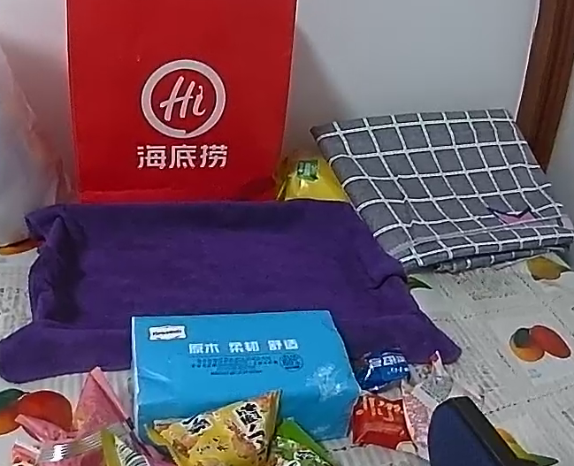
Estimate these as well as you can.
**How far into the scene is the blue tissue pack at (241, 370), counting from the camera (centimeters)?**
36 centimeters

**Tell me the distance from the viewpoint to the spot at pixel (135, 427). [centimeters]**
33 centimeters

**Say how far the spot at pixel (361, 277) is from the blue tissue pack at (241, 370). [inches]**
9 inches

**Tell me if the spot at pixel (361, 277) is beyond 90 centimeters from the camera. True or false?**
false

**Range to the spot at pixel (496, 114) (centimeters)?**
77 centimeters

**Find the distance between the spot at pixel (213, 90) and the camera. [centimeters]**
53 centimeters

